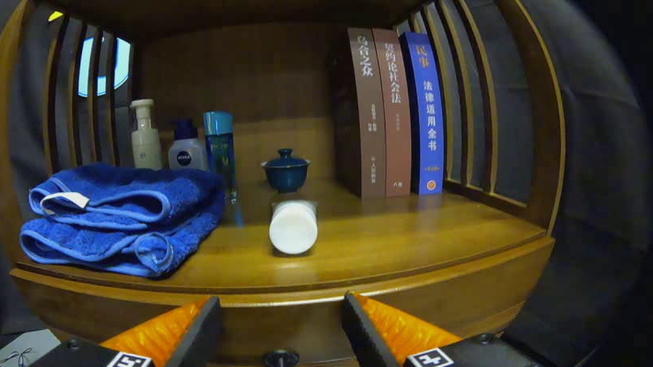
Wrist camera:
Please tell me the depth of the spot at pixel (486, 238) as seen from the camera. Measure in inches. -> 8.2
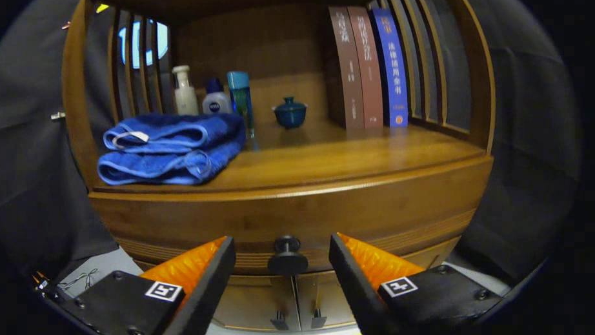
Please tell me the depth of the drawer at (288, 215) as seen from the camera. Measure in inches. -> 7.5
